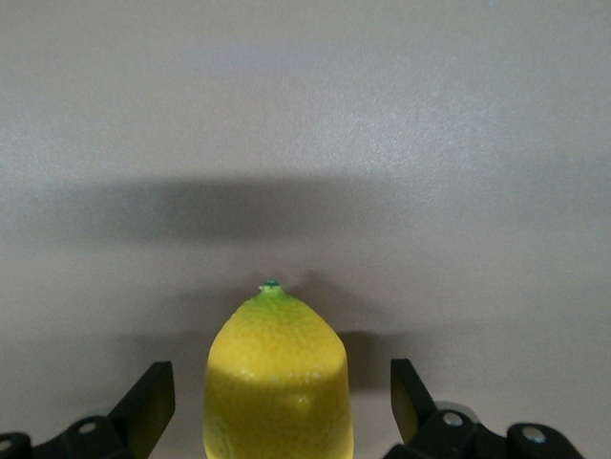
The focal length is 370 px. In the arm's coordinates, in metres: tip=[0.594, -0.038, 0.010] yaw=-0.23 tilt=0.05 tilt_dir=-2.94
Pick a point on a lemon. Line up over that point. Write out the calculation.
Lemon: at (277, 397)
Spot straight below the gripper: (283, 365)
Offset right in the picture ≈ 0.002 m
Offset up in the picture ≈ 0.010 m (as if seen from straight overhead; perspective puts the point's pixel below the landing spot)
Picture right, in the arm's axes = (cos(yaw), sin(yaw)) = (cos(-0.23), sin(-0.23)) = (0.974, -0.228)
Picture up, in the arm's axes = (-sin(yaw), cos(yaw)) = (0.228, 0.974)
Move = offset right * picture right + offset up * picture up = 0.002 * (0.974, -0.228) + 0.010 * (0.228, 0.974) = (0.004, 0.009) m
Goal = tip + move = (0.594, -0.038) + (0.004, 0.009) = (0.598, -0.029) m
Length of the move = sqrt(0.004^2 + 0.009^2) = 0.010 m
Lined up before the move (within 0.02 m)? 0.010 < 0.02, so yes
